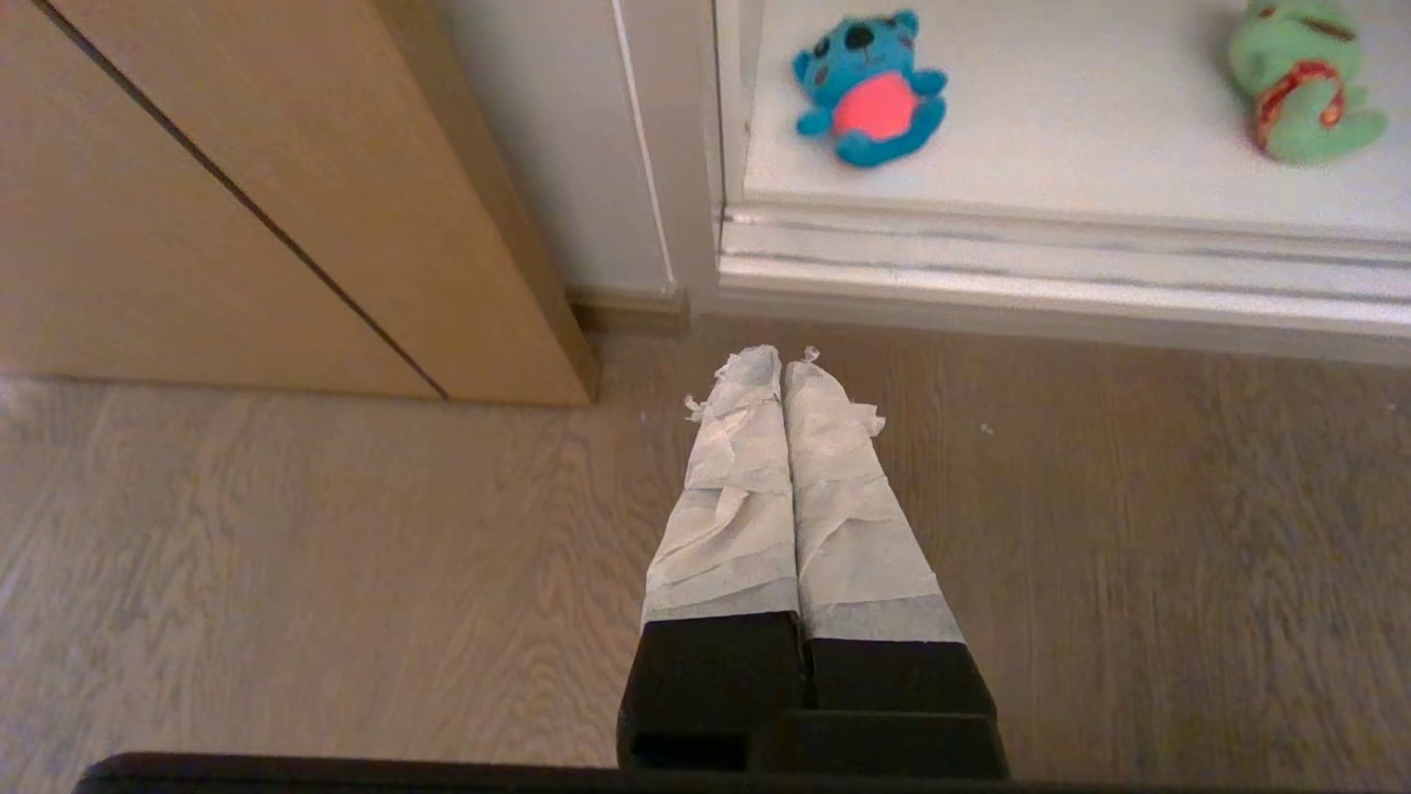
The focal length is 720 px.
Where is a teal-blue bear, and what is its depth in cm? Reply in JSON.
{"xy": [871, 92], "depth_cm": 70.2}
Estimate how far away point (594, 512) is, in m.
0.710
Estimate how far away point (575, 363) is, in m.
0.658
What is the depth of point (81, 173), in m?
0.434
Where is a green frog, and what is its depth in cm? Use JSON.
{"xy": [1302, 82], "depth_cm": 67.8}
